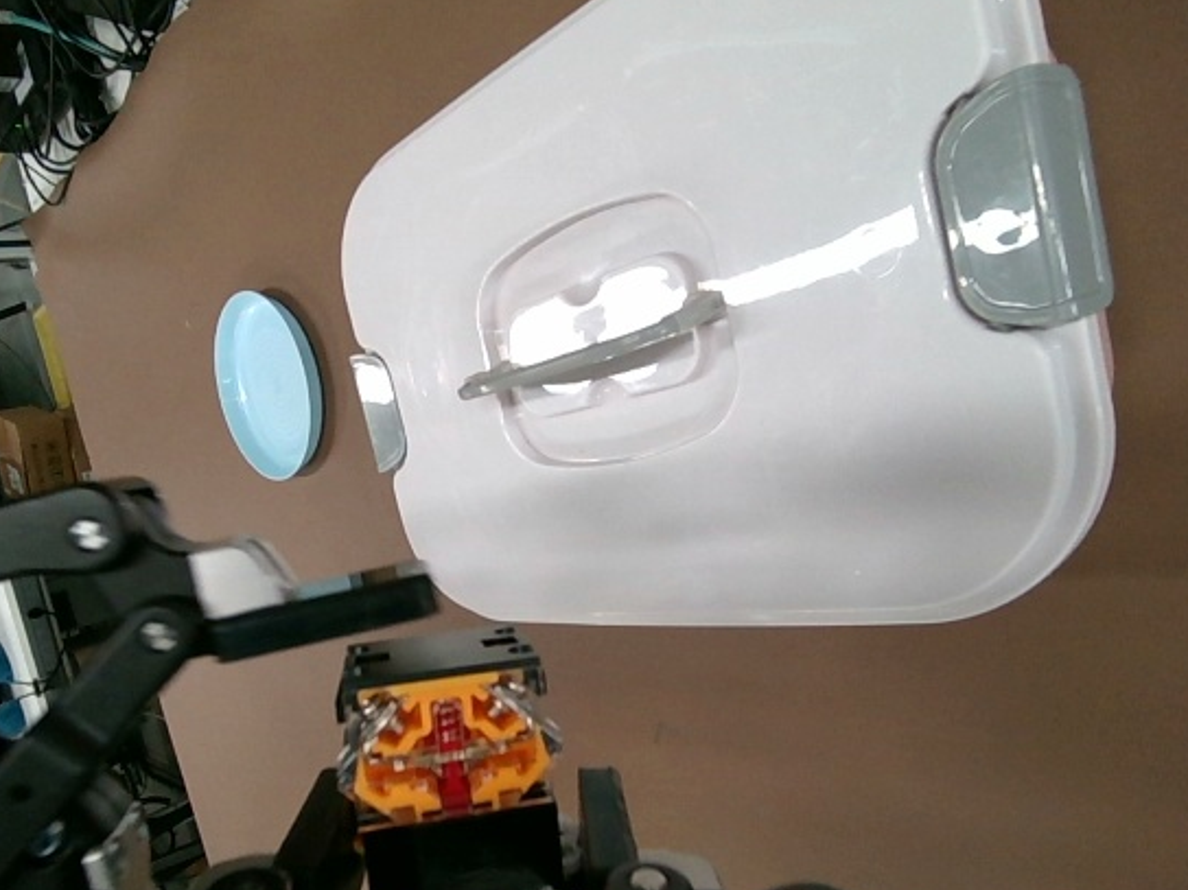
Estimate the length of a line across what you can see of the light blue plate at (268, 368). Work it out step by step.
True size ≈ 18.1 cm
Opposite edges: (255, 294), (283, 478)
Size in pixels = √((283 − 255)² + (478 − 294)²) = 186 px
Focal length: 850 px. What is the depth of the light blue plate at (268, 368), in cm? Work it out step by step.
Distance from the camera = focal length × true size / size in pixels = 850 × 18.1 / 186 = 82.7 cm
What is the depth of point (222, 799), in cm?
128.2
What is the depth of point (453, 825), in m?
0.120
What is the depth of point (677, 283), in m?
0.308
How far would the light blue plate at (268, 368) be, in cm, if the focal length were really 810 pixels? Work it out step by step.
Distance from the camera = focal length × true size / size in pixels = 810 × 18.1 / 186 = 78.8 cm
